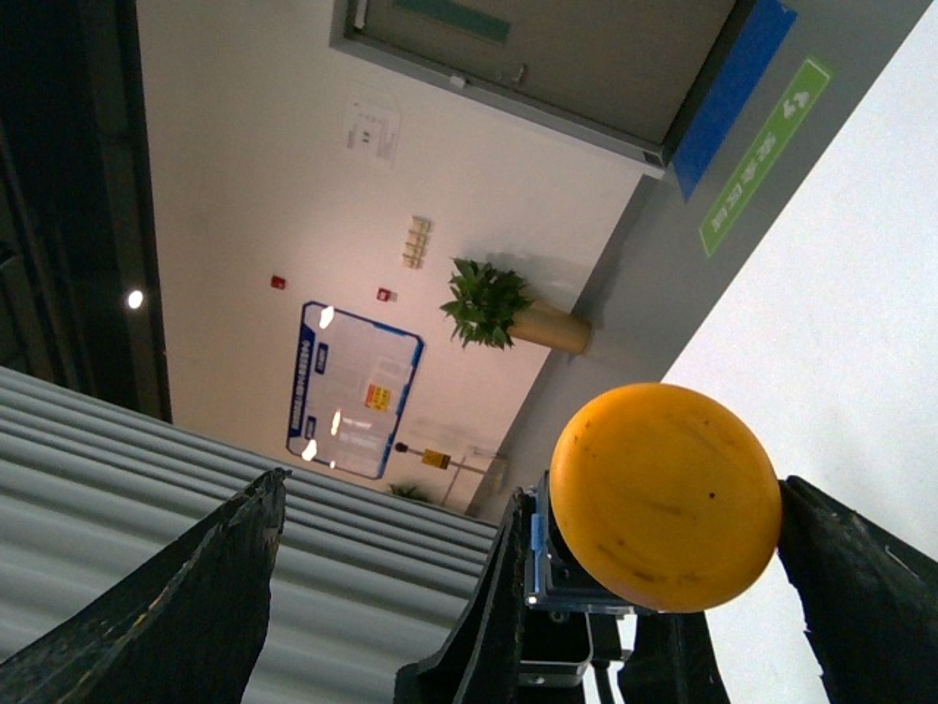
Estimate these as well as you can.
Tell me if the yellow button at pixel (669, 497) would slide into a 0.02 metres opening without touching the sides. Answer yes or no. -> No.
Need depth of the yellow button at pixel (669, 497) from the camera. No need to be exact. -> Approximately 4 inches.
